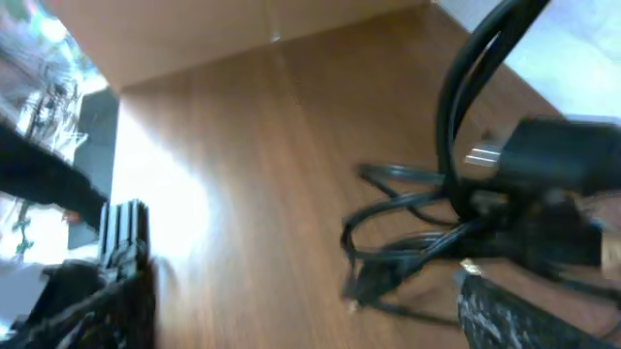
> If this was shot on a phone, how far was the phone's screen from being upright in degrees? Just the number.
55
